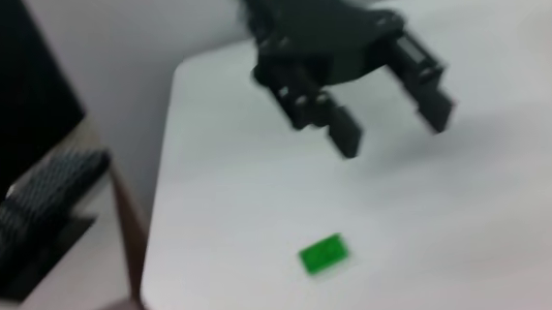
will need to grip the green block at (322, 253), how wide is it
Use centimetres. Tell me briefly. The true width of the green block at (322, 253) is 1.8 centimetres.
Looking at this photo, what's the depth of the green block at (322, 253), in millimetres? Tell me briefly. The z-distance from the camera to the green block at (322, 253) is 412 millimetres.
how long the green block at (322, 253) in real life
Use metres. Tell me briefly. Measured along its longest side, the green block at (322, 253) is about 0.032 metres.
